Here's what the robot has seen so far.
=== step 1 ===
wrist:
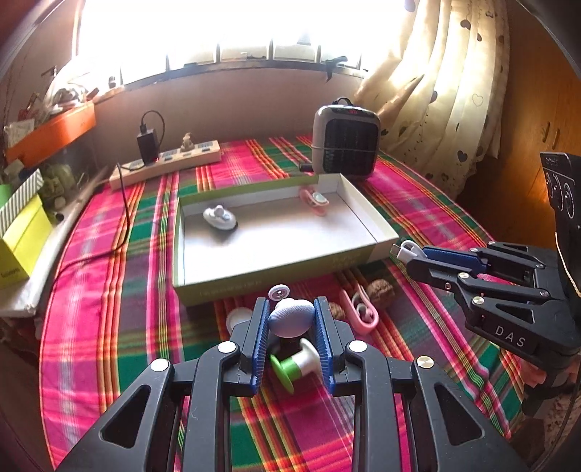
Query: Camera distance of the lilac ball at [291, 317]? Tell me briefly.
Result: Estimated at 10.3 centimeters.
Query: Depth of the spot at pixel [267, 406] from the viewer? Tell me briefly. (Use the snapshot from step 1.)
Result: Looks like 13.9 centimeters.
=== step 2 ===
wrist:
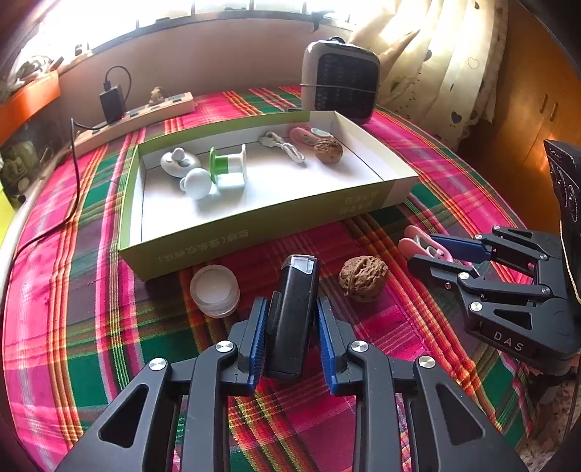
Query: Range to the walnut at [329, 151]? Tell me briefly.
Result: 20.8 centimeters from the camera.
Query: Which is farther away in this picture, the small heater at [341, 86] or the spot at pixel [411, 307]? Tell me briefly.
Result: the small heater at [341, 86]
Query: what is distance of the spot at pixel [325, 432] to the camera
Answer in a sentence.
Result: It's about 8.6 centimeters away.
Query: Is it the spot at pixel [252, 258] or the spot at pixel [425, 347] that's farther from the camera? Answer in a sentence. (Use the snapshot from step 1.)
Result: The spot at pixel [252, 258] is the more distant one.
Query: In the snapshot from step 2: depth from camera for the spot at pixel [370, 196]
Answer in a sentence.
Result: The depth is 16.4 centimeters.
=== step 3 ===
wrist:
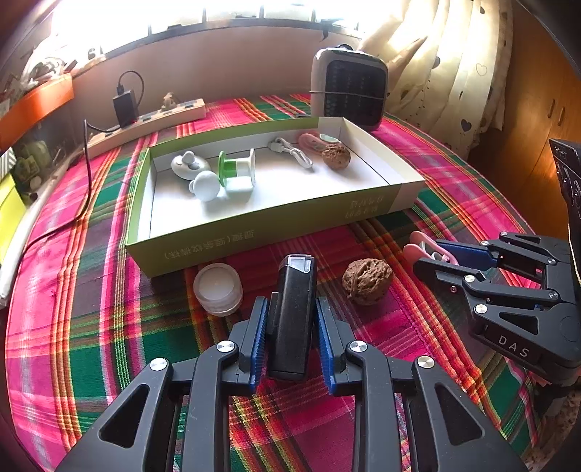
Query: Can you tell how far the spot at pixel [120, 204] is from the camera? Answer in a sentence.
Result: It's roughly 18.1 centimeters from the lens.
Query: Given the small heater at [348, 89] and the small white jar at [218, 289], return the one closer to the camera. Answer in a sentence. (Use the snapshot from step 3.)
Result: The small white jar is nearer the lens.
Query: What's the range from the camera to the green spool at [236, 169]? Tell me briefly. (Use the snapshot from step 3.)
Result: 17.9 centimeters.
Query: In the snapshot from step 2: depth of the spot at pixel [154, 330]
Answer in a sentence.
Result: Its depth is about 11.0 centimeters.
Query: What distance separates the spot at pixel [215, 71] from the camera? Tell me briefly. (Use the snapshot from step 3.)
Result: 39.5 centimeters from the camera.
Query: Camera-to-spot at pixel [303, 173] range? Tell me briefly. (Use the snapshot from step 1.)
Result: Roughly 39.0 centimeters from the viewpoint.
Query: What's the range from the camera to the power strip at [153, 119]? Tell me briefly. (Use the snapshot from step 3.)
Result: Somewhere near 29.0 centimeters.
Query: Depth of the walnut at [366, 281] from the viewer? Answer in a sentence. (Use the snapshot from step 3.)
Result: The depth is 11.6 centimeters.
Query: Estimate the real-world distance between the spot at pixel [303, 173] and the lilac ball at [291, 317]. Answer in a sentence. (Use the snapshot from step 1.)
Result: I get 33.1 centimeters.
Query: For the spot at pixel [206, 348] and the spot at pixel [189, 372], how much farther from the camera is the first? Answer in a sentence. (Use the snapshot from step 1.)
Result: That's about 10.6 centimeters.
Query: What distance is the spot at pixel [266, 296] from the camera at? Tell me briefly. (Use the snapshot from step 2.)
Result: Looks like 13.2 centimeters.
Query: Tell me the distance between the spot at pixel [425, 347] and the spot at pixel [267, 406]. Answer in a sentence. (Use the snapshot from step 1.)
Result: It comes to 15.6 centimeters.
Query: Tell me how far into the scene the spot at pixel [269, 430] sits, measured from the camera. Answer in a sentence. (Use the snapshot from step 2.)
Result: The camera is 8.6 centimeters from the spot at pixel [269, 430].
